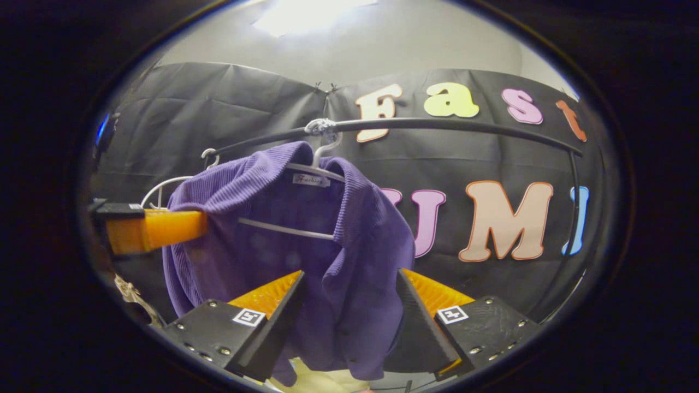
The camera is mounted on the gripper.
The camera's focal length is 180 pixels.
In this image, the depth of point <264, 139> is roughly 298 millimetres.
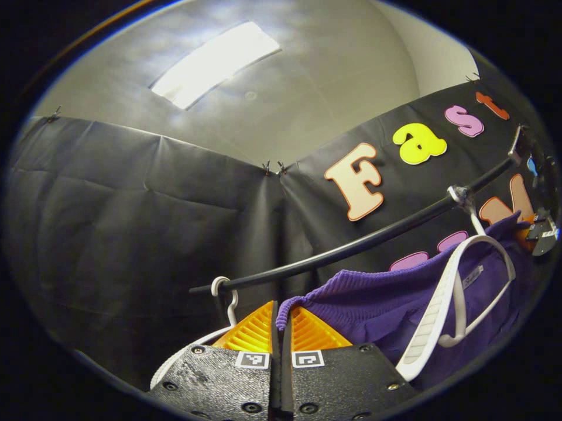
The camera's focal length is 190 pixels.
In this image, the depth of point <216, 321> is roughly 379 millimetres.
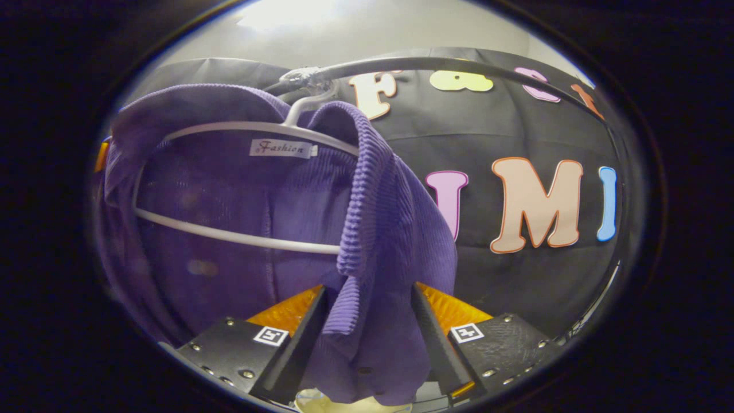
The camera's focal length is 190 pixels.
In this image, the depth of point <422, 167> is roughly 515 millimetres.
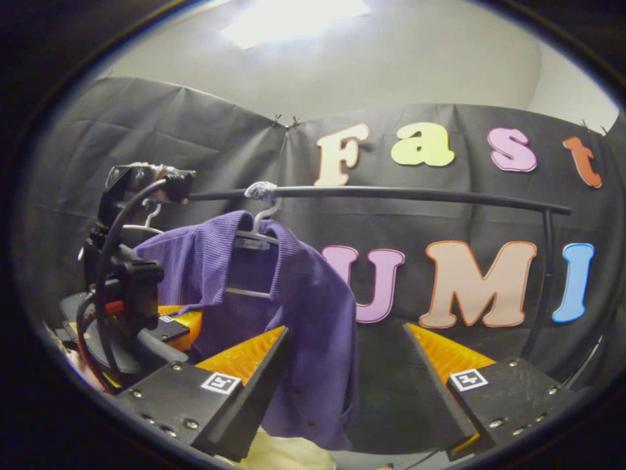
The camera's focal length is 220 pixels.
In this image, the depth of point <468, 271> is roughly 466 millimetres.
